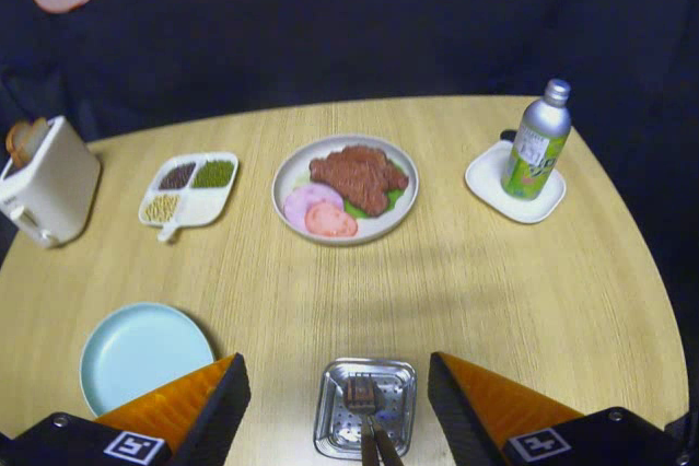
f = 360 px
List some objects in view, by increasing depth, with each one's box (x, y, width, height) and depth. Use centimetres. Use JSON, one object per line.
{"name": "green and silver bottle", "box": [502, 79, 69, 121], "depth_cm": 34.0}
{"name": "light blue plate", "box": [80, 303, 133, 113], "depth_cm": 36.3}
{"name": "tomato slice", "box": [305, 201, 53, 36], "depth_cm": 46.0}
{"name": "round plate with food", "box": [271, 135, 148, 110], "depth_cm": 48.3}
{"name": "brown meat", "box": [310, 145, 98, 72], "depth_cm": 48.4}
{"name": "white divided dish", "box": [465, 141, 102, 83], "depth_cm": 49.0}
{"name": "white divided dish", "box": [137, 152, 101, 90], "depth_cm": 50.0}

